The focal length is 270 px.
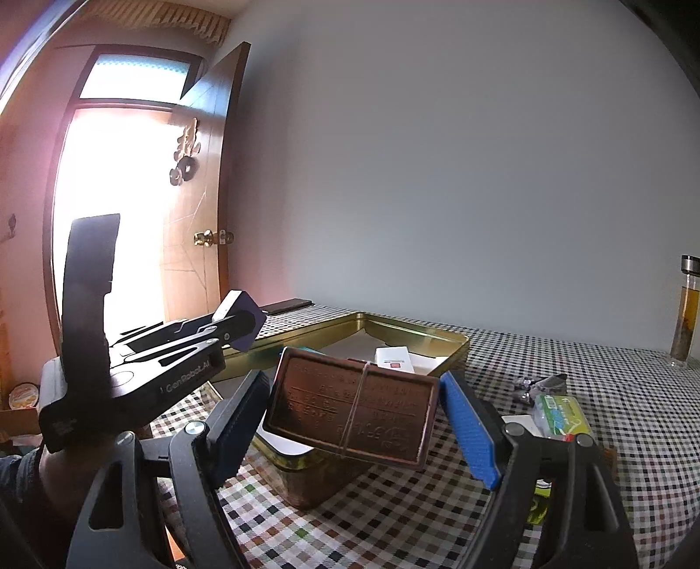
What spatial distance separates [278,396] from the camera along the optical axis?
108mm

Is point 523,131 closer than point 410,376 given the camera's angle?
No

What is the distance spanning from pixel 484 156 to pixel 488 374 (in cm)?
44.8

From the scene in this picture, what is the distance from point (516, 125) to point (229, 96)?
39.75 inches

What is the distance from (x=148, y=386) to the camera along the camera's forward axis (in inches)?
3.44

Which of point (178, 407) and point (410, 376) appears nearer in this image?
point (410, 376)

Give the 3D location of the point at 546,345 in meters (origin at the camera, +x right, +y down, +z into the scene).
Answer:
(0.363, 0.084, 0.404)

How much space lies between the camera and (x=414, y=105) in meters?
0.525

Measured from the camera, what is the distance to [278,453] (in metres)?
0.128

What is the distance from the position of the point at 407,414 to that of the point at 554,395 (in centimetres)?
22.1

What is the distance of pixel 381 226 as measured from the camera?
0.640 meters

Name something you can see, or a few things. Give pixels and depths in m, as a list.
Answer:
- green packet (561, 416): 0.172 m
- copper-brown flat tin (346, 408): 0.105 m

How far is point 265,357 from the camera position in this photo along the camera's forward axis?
0.320 meters

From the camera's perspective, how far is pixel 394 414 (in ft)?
0.336

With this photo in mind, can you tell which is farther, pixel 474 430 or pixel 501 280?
pixel 501 280

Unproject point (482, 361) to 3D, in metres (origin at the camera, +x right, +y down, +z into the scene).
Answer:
(0.197, 0.092, 0.367)

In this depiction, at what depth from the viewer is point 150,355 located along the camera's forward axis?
4.47 inches

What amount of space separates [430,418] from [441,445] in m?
0.131
